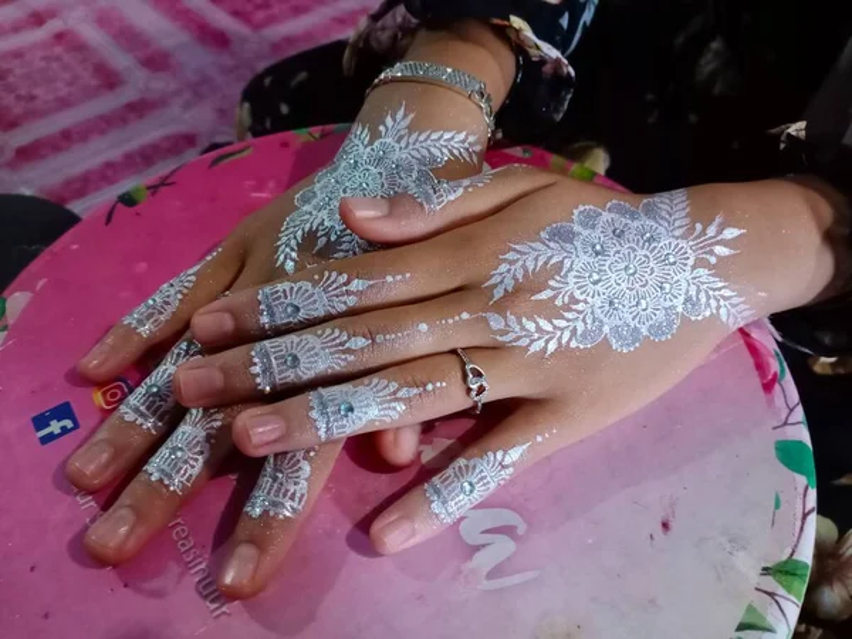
The silver ring at pixel column 474, row 381, length end to end? Measure in centimeters. A rough figure will do. Number only.
=> 2
Is it the silver bracelet or the silver ring at pixel column 474, row 381 that's farther from the camera?
=> silver bracelet
